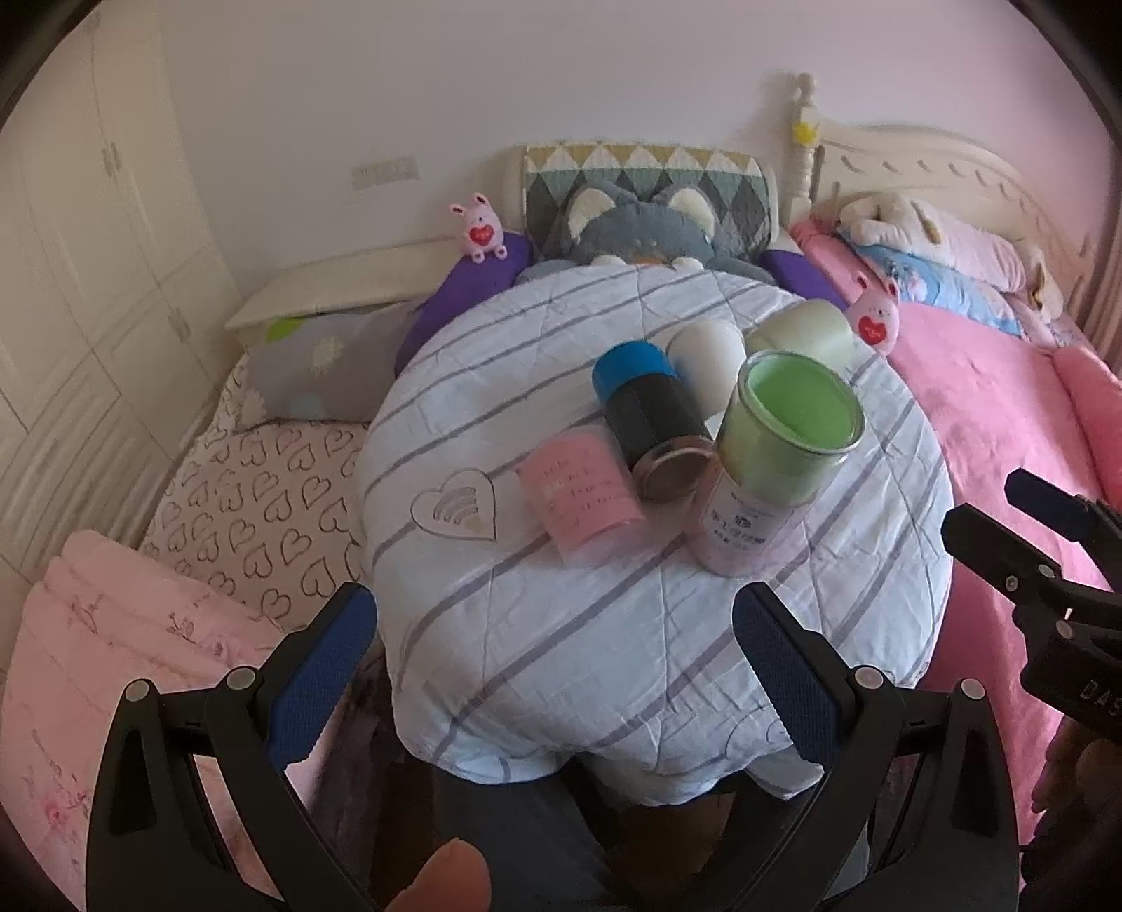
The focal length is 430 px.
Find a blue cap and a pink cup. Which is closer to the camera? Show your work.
Blue cap: at (632, 368), depth ≈ 30.7 cm
Pink cup: at (586, 494), depth ≈ 24.4 cm
Compare the depths: 24.4 < 30.7
Answer: pink cup
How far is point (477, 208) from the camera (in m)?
0.867
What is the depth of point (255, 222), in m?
1.264
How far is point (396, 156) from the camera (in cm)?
109.5
